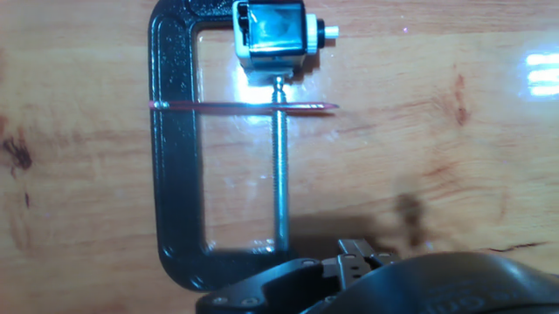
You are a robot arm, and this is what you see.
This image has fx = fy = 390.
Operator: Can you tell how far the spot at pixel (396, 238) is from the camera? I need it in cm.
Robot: The spot at pixel (396, 238) sits about 40 cm away.
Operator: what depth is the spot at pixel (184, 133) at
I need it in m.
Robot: 0.39 m from the camera.
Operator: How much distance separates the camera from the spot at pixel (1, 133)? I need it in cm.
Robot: 39 cm or so.
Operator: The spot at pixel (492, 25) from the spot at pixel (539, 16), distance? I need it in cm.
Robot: Roughly 5 cm in a straight line.
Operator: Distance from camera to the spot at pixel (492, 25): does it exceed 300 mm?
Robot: Yes
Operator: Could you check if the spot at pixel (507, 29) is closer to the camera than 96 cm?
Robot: Yes
